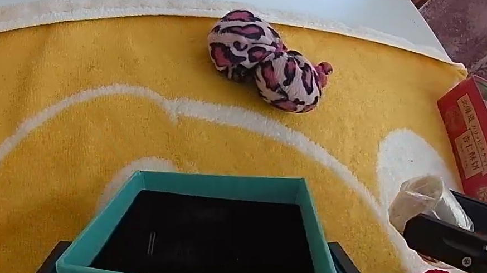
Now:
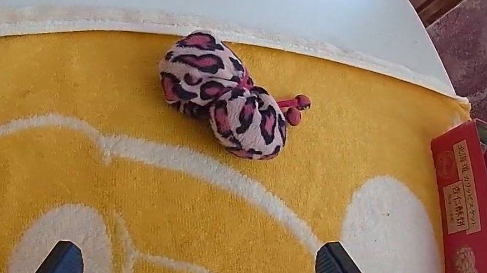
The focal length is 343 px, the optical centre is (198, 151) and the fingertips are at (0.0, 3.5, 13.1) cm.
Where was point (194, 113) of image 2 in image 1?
[241, 77]
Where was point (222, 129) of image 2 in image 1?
[271, 84]
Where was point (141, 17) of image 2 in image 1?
[182, 3]
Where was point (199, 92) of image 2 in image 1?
[247, 55]
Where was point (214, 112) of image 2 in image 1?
[262, 71]
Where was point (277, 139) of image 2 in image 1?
[315, 90]
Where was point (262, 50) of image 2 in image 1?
[284, 28]
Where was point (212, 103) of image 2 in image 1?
[258, 65]
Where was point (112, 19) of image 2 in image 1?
[158, 6]
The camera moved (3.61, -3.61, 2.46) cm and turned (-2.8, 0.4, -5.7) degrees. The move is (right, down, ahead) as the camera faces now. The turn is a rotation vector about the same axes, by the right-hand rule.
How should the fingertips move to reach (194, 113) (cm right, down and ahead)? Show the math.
Same point in image 1: (241, 77)
Lens distortion: small
Corrected for the turn = (241, 77) rotated by (2.8, -0.4, 5.7) degrees = (247, 64)
Shift in x = 247 - 194 = 53 px
Pixels from centre = 247 - 198 = 49 px
Depth = (focal length * move right - pixels from centre * move ahead) / shift = (343 * 3.61 - 49 * 2.46) / 53 = (1238.23 - 120.54) / 53 = 1117.69 / 53 = 21.1 cm
Right of the camera = (x - centre x) * depth / focal length = (194 - 198) * 21.1 / 343 = -0.2 cm
Down from the camera = (y - centre y) * depth / focal length = (113 - 151) * 21.1 / 343 = -2.3 cm
From the fingertips = (right, down, depth) - fingertips = (-0.2, -2.3, 21.1) - (0.0, 3.5, 13.1) = (-0.2, -5.8, 8.0) cm
Would closing now pinch that exact spot? no
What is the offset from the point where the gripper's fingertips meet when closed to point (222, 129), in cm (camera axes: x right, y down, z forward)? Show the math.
Same point in image 1: (271, 84)
Lens distortion: small
Corrected for the turn = (271, 84) rotated by (2.8, -0.4, 5.7) degrees = (276, 74)
Shift in y = 74 - 129 = -55 px
Pixels from centre = 74 - 151 = -77 px
Depth = (focal length * move down - pixels from centre * move ahead) / shift = (343 * (-3.61) - (-77) * 2.46) / (-55) = (-1238.23 - (-189.42)) / (-55) = -1048.81 / (-55) = 19.1 cm
Right of the camera = (x - centre x) * depth / focal length = (222 - 198) * 19.1 / 343 = 1.3 cm
Down from the camera = (y - centre y) * depth / focal length = (129 - 151) * 19.1 / 343 = -1.2 cm
From the fingertips = (right, down, depth) - fingertips = (1.3, -1.2, 19.1) - (0.0, 3.5, 13.1) = (1.3, -4.7, 6.0) cm
Would closing now pinch that exact spot? no
